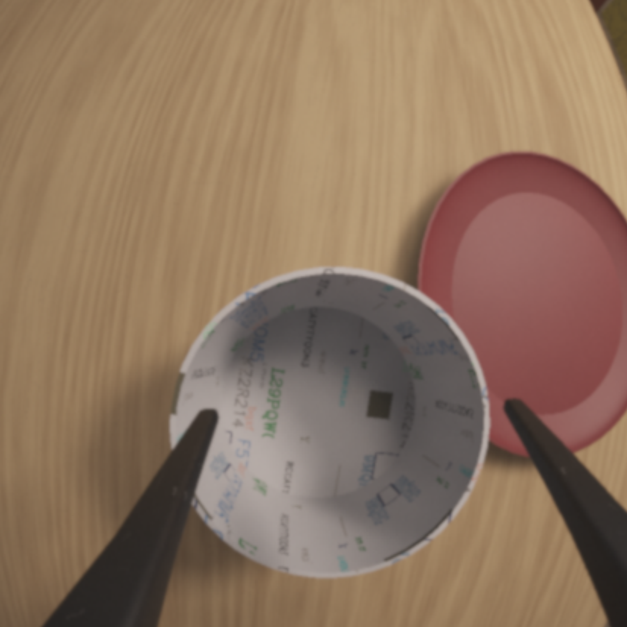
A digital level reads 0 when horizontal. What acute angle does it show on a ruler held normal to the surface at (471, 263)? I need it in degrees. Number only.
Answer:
90
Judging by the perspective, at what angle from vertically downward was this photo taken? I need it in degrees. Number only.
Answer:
7
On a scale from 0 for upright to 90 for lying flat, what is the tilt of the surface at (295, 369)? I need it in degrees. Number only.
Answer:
90
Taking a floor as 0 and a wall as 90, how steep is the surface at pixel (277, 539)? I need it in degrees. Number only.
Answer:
89
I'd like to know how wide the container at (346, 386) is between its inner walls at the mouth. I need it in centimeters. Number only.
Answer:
13
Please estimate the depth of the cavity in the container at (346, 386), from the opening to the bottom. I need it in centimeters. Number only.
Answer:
9
